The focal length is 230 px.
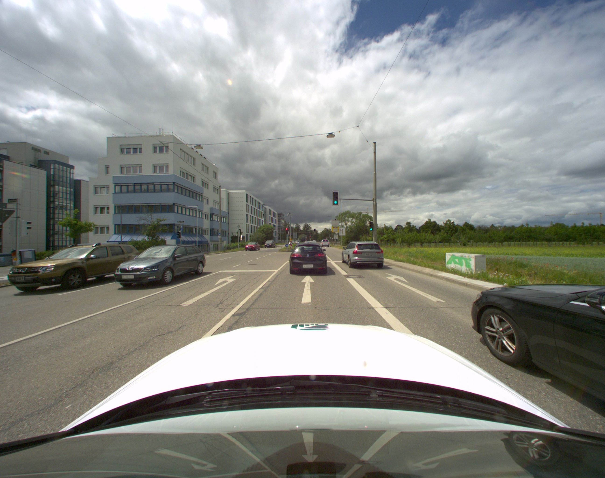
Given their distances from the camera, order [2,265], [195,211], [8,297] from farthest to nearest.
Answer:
[195,211]
[2,265]
[8,297]

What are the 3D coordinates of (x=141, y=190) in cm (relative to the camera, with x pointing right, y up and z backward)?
(-2972, 841, -4062)

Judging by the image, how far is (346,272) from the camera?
1058cm

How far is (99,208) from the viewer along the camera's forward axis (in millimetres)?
41731

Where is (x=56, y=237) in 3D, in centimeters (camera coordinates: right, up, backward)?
(-5365, 14, -4856)

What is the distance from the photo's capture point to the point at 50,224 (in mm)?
48249

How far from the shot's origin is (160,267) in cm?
839

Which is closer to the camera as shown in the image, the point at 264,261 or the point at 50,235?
the point at 264,261

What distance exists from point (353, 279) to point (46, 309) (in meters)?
8.58

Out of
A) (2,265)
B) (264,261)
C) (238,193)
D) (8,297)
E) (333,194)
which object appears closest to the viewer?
(8,297)

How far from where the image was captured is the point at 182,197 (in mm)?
42562

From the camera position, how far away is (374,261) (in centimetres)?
1168

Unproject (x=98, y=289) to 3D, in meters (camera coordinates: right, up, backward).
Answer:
(-7.27, -1.77, -7.89)

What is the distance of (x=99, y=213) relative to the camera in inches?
1655

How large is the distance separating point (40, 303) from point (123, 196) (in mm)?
43656

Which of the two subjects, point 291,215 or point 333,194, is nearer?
point 333,194

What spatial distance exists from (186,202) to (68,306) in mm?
42761

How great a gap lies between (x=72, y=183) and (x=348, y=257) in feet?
229

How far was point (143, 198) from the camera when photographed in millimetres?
40253

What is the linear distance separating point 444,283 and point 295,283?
16.4 feet

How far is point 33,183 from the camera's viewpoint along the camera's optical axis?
44650 millimetres

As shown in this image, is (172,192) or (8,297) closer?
(8,297)

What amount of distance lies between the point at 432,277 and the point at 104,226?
175 ft
